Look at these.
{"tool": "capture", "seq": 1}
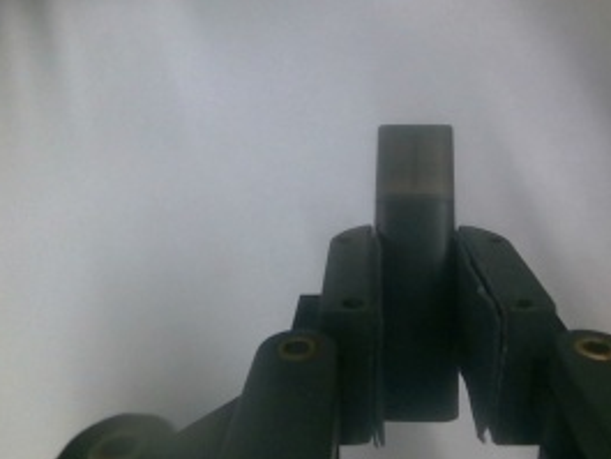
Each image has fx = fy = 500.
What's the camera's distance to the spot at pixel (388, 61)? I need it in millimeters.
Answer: 216 millimeters.
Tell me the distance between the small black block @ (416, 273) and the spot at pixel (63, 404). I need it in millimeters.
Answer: It comes to 147 millimeters.
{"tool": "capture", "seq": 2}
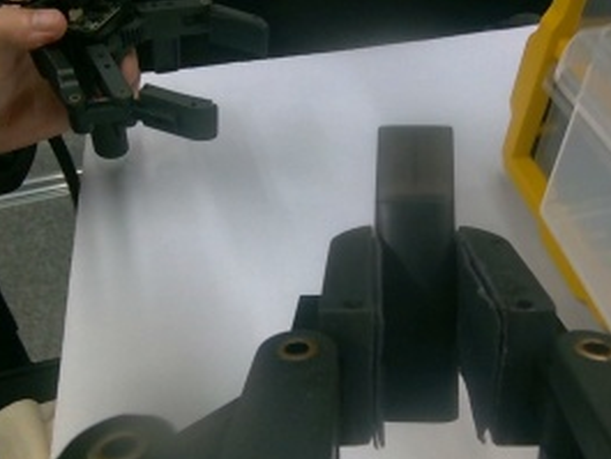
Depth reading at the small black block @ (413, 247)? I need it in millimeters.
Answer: It's roughly 89 millimeters from the lens.
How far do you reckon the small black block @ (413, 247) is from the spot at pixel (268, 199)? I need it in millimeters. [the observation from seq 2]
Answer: About 294 millimeters.
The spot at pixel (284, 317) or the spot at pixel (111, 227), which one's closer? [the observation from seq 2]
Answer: That would be the spot at pixel (284, 317).
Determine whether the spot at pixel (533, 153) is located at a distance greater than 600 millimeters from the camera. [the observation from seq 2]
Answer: no
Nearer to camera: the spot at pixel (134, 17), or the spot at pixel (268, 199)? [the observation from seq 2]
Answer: The spot at pixel (134, 17) is closest.
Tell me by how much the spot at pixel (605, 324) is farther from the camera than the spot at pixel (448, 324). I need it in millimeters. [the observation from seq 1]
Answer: Approximately 69 millimeters.
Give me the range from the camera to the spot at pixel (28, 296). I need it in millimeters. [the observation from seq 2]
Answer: It's roughly 1131 millimeters from the lens.
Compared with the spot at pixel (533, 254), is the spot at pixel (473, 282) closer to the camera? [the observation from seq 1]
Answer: yes
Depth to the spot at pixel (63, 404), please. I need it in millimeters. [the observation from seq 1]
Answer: I'd estimate 180 millimeters.
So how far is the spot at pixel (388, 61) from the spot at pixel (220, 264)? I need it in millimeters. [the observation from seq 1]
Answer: 112 millimeters or so.
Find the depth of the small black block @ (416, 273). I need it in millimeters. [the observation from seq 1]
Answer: Looks like 87 millimeters.
